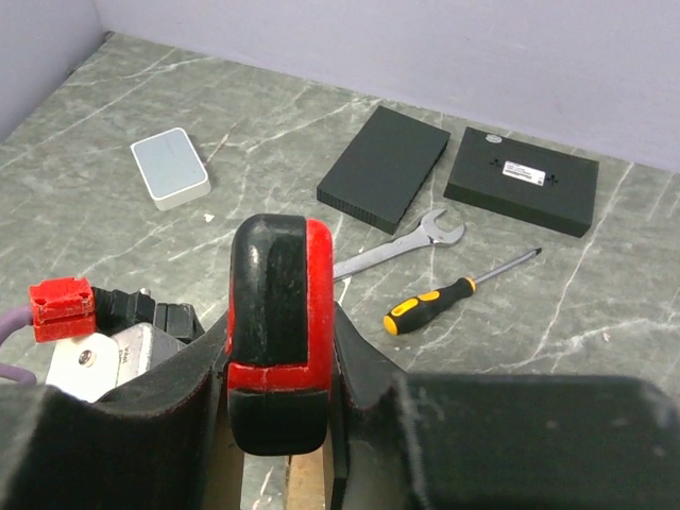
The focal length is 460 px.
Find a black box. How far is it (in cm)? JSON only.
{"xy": [526, 181], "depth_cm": 52.7}
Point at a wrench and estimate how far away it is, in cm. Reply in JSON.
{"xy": [426, 236], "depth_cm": 51.0}
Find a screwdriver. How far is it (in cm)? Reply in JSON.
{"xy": [423, 307], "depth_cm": 44.3}
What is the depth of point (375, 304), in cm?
47.6
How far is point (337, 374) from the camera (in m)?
0.091
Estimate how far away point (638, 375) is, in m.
0.432
